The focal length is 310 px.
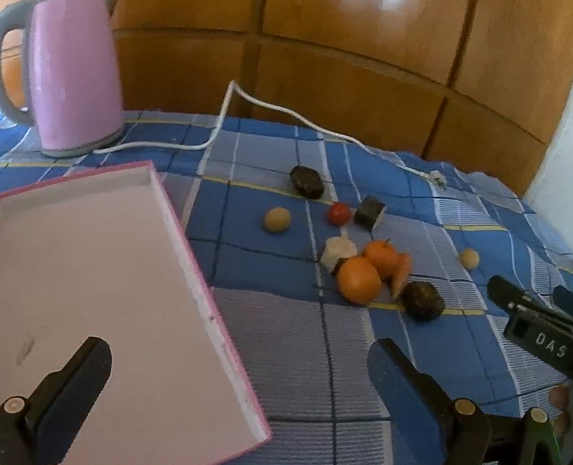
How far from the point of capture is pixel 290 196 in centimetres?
37.6

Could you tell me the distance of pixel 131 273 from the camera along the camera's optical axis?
229mm

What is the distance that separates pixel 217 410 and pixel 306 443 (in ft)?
0.203

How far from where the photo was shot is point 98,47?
0.293 metres

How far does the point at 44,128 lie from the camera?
0.311 m

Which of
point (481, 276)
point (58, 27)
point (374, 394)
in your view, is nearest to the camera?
point (374, 394)

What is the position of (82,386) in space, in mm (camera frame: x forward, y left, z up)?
(70, 60, -47)

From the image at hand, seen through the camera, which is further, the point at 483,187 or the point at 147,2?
the point at 483,187

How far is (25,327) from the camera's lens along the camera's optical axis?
0.163m

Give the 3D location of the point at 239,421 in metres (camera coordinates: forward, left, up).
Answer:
(0.165, 0.025, -0.117)

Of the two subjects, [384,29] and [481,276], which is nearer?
[481,276]

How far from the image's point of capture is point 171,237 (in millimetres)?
262

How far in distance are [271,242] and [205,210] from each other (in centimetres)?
7.8

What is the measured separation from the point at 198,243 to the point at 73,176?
16.3 centimetres

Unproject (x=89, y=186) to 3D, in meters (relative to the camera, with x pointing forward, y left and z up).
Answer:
(0.285, 0.212, 0.054)

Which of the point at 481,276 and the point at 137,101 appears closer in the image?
the point at 481,276

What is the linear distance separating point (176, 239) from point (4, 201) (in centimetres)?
21.4

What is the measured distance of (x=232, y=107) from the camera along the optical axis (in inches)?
20.74

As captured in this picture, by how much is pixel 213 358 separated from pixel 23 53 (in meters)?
0.435

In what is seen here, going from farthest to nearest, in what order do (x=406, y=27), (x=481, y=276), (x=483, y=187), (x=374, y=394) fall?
1. (x=483, y=187)
2. (x=406, y=27)
3. (x=481, y=276)
4. (x=374, y=394)

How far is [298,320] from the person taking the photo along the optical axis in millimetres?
241

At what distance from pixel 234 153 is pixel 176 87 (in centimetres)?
20.5

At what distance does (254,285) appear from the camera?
25.8 centimetres
